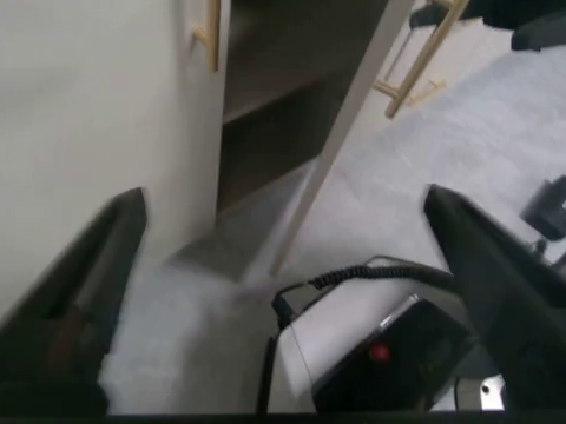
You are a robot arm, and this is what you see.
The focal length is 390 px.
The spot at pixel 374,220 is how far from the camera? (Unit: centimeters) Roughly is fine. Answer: It's 96 cm away.
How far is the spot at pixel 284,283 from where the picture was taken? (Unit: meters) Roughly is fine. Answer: 0.85 m or so.
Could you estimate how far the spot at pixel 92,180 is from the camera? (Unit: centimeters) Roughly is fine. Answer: Estimated at 40 cm.
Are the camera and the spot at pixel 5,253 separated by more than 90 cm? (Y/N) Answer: N
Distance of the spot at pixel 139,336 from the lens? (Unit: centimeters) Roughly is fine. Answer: It's about 74 cm away.
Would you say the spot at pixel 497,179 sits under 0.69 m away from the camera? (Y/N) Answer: N
